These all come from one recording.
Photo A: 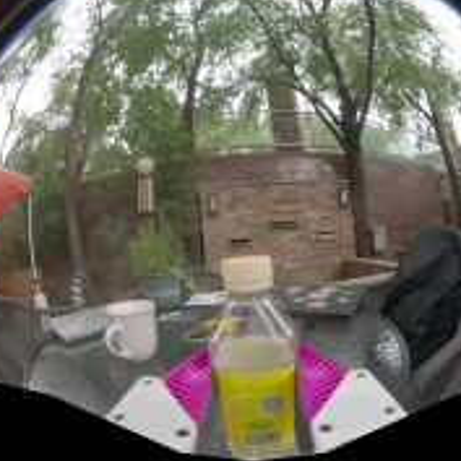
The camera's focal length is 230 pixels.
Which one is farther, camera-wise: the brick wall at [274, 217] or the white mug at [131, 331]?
The brick wall.
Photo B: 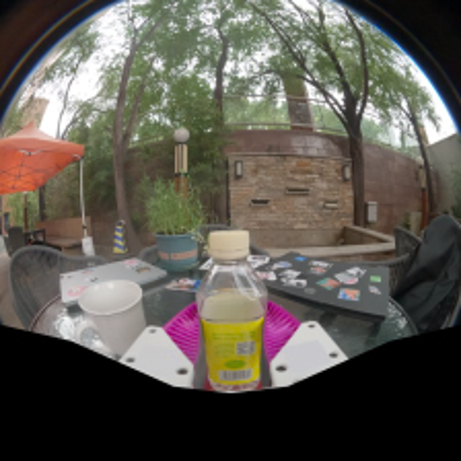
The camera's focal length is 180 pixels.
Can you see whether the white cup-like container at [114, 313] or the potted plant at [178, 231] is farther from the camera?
The potted plant.
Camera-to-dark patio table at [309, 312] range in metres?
Approx. 0.25 m.
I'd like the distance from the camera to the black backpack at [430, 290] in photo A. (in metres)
Approx. 0.36 m.
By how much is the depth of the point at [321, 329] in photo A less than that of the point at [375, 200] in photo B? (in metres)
2.64 m.
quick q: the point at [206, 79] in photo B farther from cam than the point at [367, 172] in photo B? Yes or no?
No.
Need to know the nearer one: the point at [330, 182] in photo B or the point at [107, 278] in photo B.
The point at [107, 278] in photo B.
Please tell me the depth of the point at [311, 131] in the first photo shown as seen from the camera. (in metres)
Approx. 3.74 m.
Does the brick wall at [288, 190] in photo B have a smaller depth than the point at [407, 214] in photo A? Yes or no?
Yes.
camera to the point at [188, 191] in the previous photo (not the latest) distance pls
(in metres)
Approx. 3.13 m.
